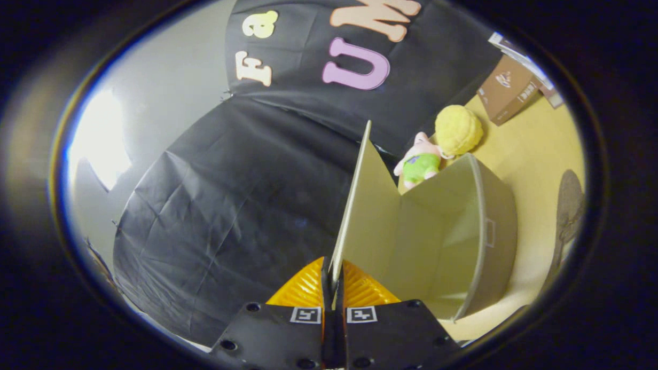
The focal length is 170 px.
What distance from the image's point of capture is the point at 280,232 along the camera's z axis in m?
0.65

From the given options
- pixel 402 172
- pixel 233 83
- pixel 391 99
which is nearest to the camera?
pixel 402 172

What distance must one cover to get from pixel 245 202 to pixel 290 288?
683mm

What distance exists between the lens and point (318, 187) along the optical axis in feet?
2.59

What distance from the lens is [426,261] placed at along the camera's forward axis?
286 mm

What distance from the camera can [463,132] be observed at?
0.34 meters

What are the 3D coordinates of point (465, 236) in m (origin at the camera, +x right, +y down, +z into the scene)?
(0.275, 0.116, 0.259)

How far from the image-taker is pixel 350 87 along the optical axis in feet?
2.50

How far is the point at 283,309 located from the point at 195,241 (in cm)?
75.2

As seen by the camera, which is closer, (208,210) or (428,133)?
(208,210)

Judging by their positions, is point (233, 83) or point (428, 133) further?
point (233, 83)

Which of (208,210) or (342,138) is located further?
(342,138)

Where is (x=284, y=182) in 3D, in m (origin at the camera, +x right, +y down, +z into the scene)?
(-0.200, -0.015, 0.771)

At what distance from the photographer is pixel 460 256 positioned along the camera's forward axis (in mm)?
247

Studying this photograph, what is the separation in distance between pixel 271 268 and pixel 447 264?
1.917 feet

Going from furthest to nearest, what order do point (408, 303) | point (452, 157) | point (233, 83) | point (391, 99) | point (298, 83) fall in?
point (233, 83), point (298, 83), point (391, 99), point (452, 157), point (408, 303)

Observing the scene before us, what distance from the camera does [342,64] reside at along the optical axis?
647mm

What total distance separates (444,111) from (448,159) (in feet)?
0.62

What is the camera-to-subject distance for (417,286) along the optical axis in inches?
9.97

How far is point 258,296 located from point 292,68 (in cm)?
124.8

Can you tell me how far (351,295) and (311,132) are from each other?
974 millimetres

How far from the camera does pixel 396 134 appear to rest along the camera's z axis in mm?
896

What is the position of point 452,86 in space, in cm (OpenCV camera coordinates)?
(52.6, -49.7, 49.4)
